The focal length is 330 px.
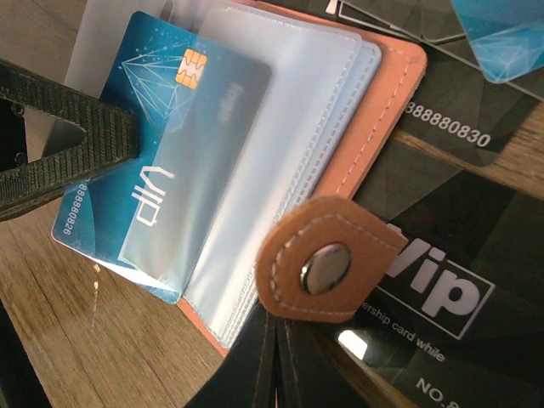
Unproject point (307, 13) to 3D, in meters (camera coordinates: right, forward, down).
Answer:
(0.011, 0.096, -0.055)

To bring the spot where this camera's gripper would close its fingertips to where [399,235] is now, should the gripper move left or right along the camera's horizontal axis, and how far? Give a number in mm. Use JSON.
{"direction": "right", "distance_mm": 27}

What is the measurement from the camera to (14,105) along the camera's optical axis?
127mm

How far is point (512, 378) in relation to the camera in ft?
0.220

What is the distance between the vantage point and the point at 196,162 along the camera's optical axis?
0.102 m

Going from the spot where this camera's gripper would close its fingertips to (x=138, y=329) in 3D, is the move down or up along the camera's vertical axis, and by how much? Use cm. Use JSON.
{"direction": "down", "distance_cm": 1.8}

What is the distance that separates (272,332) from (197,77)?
3.03 inches

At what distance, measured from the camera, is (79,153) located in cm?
10.3

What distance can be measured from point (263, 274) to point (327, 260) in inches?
0.52

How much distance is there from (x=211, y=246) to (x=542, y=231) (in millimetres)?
81

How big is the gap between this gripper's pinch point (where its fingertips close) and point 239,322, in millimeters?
11

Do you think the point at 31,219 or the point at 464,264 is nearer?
the point at 464,264

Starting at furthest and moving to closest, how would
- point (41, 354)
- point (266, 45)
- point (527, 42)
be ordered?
point (41, 354) > point (266, 45) > point (527, 42)

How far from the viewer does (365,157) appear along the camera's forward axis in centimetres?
8.1

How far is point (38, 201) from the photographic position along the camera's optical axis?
116 millimetres

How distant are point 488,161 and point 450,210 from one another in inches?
0.50

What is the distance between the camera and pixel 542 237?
6.5cm

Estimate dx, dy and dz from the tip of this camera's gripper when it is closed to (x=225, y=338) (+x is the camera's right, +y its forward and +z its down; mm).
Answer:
(-15, 1, 5)

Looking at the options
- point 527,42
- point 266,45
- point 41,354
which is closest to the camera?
point 527,42

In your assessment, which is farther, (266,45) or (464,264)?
(266,45)

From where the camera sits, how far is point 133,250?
109 millimetres

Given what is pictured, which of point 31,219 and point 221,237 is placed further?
point 31,219

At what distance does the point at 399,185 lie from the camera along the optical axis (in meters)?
0.080

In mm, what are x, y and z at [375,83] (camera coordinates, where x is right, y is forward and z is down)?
(26, 80, -29)

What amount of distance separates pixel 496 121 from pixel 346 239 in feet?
0.135

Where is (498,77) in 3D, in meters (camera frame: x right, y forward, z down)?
(0.047, 0.067, -0.026)

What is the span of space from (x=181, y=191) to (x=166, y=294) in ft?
0.111
